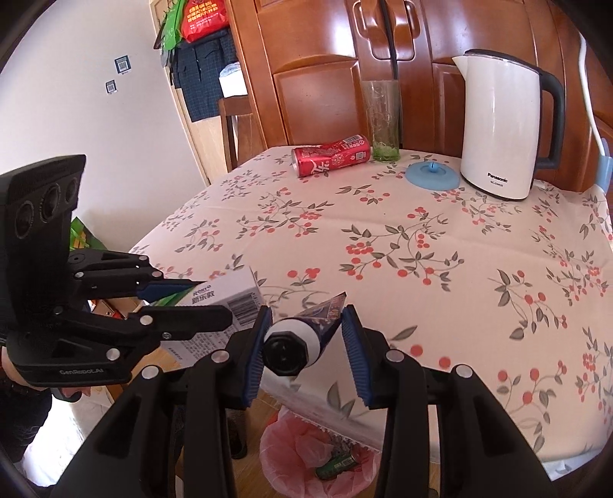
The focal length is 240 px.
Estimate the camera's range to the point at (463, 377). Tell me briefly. That's 2.3 inches.
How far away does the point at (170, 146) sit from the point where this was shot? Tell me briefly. That's 61.4 inches.
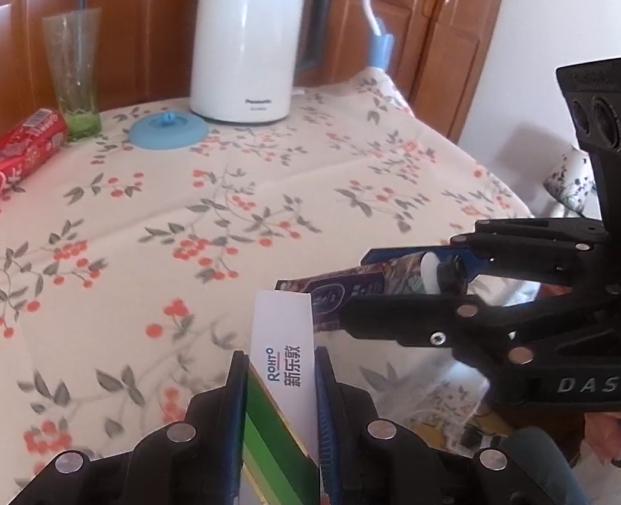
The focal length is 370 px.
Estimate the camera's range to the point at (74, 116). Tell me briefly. That's 13.8 inches.
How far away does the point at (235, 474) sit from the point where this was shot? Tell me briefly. That's 2.7 inches.
